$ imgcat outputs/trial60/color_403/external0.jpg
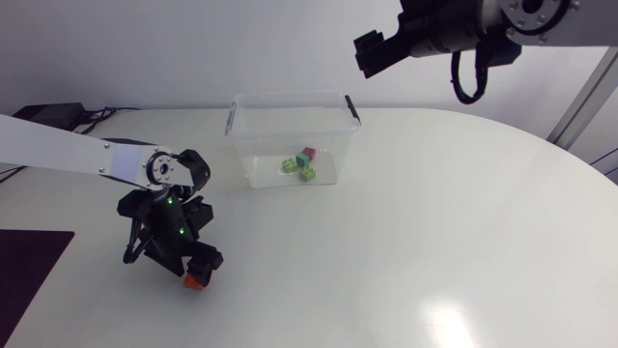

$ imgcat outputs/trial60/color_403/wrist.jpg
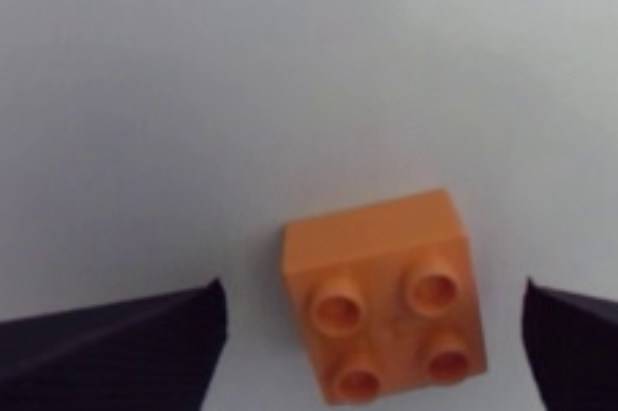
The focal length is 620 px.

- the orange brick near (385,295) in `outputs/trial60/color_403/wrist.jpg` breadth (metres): 0.031
